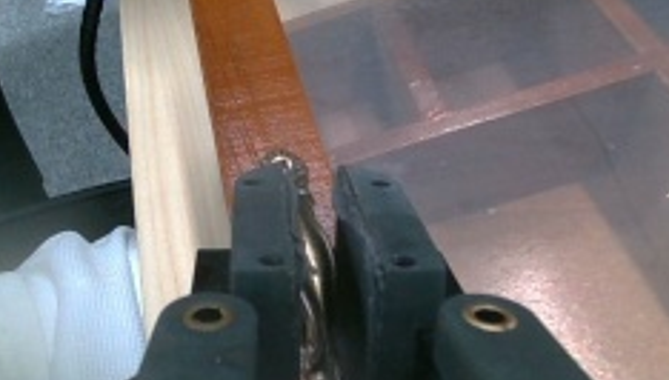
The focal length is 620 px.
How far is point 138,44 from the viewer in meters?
0.323

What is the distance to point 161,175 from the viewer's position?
0.268m

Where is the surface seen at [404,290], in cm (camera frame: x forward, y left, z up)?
(7.9, -0.8, -1.2)

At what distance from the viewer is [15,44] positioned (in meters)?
1.517

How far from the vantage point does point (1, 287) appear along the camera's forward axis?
1.072 ft

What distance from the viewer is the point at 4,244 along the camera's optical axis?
0.433 m

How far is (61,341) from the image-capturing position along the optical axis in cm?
29.1

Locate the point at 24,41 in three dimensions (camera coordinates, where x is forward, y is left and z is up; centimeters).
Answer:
(151.5, 80.4, 38.6)

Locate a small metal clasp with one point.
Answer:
[310, 267]

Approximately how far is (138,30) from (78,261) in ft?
0.434

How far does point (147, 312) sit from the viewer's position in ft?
0.758

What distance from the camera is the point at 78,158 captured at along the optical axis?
1248 millimetres
